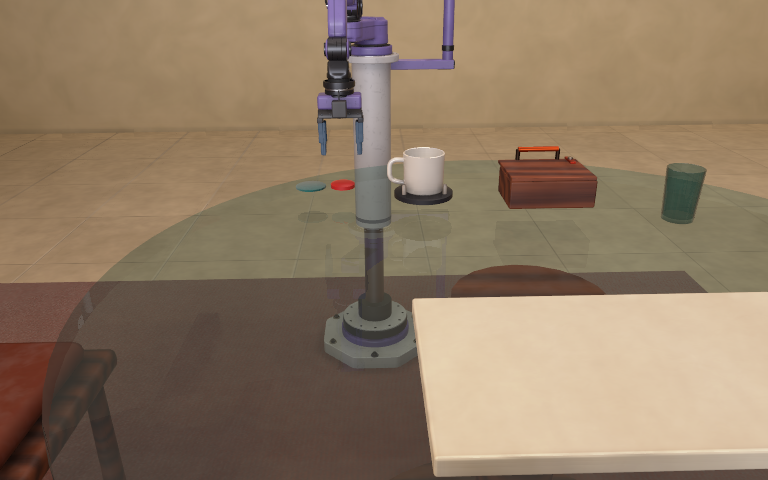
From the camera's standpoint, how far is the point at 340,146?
186.01 inches

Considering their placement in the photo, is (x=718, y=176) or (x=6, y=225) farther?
(x=718, y=176)

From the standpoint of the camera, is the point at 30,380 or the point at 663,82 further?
the point at 663,82

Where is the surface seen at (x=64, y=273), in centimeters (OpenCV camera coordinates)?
(-141.1, 14.8, 270.9)

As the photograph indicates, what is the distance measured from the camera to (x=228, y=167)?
4221mm

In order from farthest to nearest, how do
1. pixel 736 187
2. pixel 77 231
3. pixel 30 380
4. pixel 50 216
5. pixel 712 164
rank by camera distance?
pixel 712 164, pixel 736 187, pixel 50 216, pixel 77 231, pixel 30 380

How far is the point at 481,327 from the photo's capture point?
799 millimetres

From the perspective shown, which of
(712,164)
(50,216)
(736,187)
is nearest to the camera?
(50,216)

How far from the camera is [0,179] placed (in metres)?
4.009

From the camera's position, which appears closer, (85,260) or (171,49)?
(85,260)

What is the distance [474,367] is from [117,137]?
5.015 metres

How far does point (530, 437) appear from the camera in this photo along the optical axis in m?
0.607

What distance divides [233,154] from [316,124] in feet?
3.112

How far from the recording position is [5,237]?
10.159 ft

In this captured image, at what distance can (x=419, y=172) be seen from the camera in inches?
51.19

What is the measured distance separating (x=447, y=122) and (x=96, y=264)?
3.277 meters

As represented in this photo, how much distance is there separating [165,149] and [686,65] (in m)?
4.282

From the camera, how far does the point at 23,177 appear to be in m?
4.045

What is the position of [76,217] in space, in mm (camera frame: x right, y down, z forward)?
(-1680, -123, 3351)

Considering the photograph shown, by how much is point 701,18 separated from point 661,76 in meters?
0.520

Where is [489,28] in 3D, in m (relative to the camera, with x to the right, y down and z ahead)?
(0.853, -1.711, 4.961)

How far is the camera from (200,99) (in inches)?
201.83

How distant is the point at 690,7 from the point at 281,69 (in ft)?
10.973
